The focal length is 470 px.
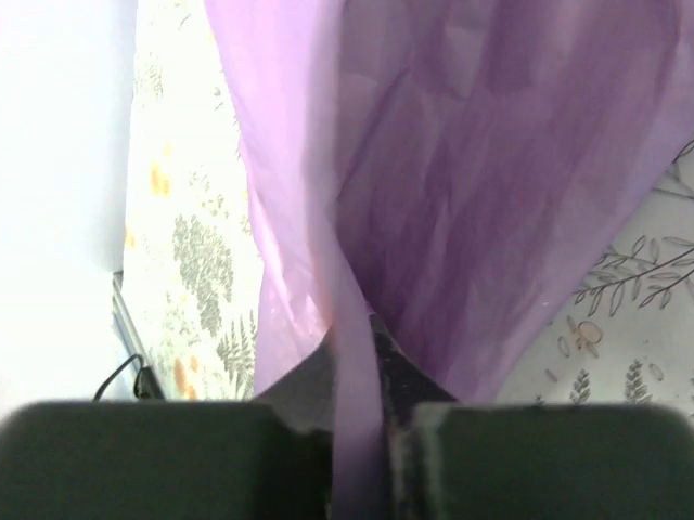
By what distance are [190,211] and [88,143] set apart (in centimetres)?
28.5

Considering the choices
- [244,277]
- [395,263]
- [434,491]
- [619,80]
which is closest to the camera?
[434,491]

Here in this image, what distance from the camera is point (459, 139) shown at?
16.8cm

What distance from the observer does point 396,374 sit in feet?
0.301

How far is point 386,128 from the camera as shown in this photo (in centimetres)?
16.6

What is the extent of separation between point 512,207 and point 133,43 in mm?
601

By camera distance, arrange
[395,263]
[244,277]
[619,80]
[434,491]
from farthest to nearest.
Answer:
1. [244,277]
2. [395,263]
3. [619,80]
4. [434,491]

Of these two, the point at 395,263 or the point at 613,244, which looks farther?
the point at 395,263

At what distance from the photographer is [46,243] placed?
0.664 metres

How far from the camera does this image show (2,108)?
1.841ft

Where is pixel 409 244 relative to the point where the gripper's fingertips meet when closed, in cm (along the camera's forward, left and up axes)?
(2.6, -1.9, 2.6)

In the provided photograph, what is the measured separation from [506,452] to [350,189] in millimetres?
142

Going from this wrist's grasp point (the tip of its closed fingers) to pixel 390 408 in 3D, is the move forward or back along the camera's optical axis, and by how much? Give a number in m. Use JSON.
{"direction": "back", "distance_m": 0.074}

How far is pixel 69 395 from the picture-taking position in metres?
0.809

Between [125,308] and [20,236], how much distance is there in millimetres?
163

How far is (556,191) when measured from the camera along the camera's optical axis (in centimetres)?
15.0

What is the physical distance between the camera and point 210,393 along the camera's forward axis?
1.421 feet

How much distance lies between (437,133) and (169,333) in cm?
44.1

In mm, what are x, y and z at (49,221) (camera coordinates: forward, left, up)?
(652, 408, 53)

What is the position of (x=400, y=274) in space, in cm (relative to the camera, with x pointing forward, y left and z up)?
(17.7, -2.0, -0.6)

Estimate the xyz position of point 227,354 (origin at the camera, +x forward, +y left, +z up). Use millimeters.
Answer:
(396, 100, -80)

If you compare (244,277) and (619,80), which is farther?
(244,277)

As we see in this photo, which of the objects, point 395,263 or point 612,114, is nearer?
point 612,114

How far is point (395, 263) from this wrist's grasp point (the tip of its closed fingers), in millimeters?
36

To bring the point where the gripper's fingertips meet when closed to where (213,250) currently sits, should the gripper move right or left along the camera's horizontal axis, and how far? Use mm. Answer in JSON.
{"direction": "left", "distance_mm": 119}

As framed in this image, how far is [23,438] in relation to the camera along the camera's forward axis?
3.3 cm

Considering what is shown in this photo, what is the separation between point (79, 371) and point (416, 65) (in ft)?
2.725
